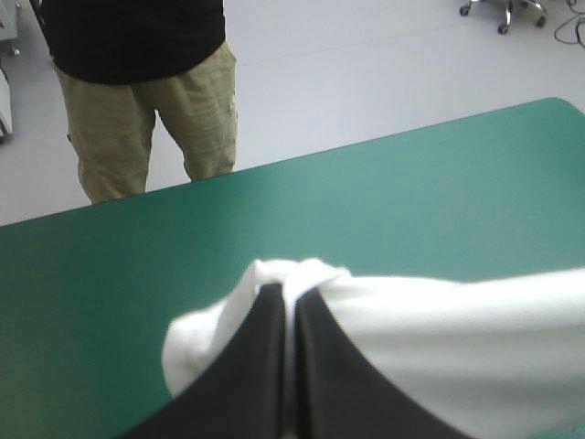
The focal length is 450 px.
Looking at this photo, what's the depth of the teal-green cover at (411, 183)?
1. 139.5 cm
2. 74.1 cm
2.
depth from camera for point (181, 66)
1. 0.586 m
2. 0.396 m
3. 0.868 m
3.
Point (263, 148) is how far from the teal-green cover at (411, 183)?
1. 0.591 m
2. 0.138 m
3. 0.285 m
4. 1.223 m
4.
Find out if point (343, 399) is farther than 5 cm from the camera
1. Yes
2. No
1.
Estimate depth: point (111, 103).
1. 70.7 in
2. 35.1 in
2.
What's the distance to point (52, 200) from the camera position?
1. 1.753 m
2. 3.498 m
1.
